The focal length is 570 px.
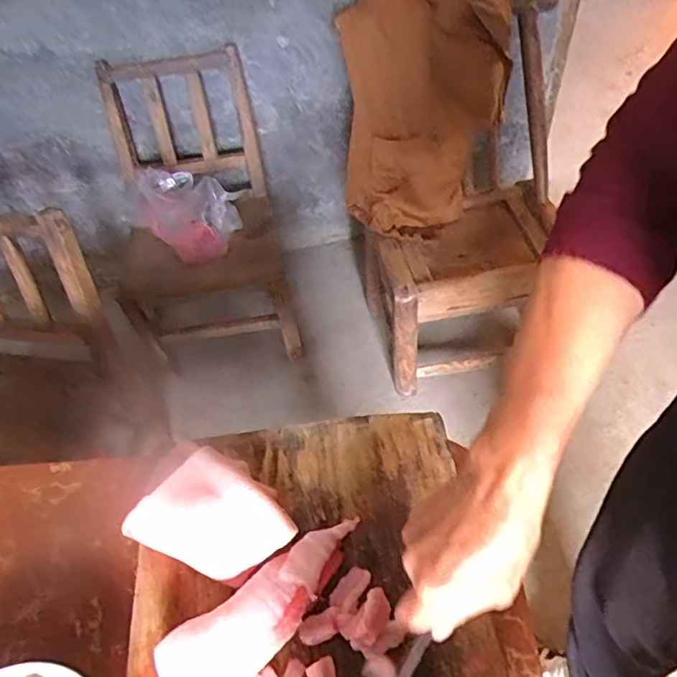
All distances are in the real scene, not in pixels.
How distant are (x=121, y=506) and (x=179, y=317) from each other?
0.710 m

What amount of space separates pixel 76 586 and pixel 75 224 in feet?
3.725

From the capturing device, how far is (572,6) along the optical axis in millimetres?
1222

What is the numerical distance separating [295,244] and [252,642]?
49.28 inches

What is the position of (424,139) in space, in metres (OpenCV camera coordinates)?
(0.161, -0.373, 1.072)

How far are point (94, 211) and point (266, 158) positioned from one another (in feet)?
1.472

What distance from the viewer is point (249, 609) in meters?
0.413

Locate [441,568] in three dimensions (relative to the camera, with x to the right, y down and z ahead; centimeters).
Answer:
(5.8, 13.0, 32.3)

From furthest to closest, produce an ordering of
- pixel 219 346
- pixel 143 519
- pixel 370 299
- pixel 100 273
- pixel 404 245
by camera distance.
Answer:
pixel 100 273 → pixel 370 299 → pixel 219 346 → pixel 404 245 → pixel 143 519

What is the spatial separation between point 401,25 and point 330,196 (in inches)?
21.37

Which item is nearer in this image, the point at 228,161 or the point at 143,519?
the point at 143,519

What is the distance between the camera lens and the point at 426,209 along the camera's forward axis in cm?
114.1

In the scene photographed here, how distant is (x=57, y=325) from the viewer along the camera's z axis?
97.7cm

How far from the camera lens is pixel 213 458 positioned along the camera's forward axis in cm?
47.8

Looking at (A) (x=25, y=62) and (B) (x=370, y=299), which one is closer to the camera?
(A) (x=25, y=62)

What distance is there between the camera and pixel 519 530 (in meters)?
0.324

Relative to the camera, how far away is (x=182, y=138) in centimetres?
128.5

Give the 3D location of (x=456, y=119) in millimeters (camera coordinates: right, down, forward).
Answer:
(228, -421, 1098)

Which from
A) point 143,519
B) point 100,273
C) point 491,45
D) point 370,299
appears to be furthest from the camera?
point 100,273

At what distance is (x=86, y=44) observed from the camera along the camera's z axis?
104.4 cm

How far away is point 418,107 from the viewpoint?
104.7 centimetres

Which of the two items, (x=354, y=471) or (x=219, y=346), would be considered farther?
(x=219, y=346)

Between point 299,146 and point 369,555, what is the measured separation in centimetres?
106.3
